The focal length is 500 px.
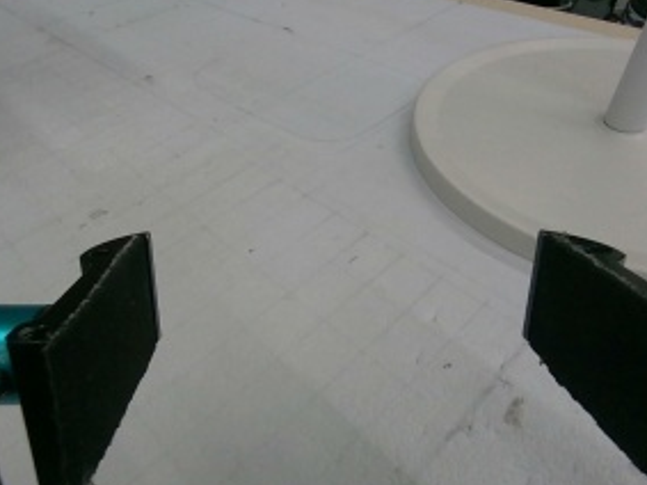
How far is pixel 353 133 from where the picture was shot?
281mm

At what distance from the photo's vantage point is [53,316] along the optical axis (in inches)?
2.68

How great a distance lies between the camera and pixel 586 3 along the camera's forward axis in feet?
4.77

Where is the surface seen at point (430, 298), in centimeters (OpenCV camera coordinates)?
(4.1, 2.2, 19.5)

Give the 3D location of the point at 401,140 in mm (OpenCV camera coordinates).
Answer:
(42, -55, 274)

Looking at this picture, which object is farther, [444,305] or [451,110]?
[451,110]

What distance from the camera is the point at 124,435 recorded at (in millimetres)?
158

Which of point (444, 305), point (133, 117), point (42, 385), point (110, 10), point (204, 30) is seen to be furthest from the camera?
point (110, 10)

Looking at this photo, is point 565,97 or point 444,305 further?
point 565,97

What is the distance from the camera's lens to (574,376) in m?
0.09

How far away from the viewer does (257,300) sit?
0.20m

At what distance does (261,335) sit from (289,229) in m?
0.06

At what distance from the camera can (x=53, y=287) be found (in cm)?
20.4

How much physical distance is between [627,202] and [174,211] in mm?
199

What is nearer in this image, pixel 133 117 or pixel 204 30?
pixel 133 117

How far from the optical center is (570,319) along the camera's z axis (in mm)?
93

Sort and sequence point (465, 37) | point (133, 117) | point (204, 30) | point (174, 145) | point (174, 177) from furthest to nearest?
point (204, 30), point (465, 37), point (133, 117), point (174, 145), point (174, 177)

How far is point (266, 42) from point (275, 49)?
0.61 inches

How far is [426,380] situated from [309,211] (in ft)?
0.32

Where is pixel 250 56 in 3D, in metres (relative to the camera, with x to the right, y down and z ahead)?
(-0.054, -0.136, 0.358)

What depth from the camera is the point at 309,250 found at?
0.22 metres

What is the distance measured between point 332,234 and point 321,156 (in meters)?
0.06

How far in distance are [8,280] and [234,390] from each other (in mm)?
119
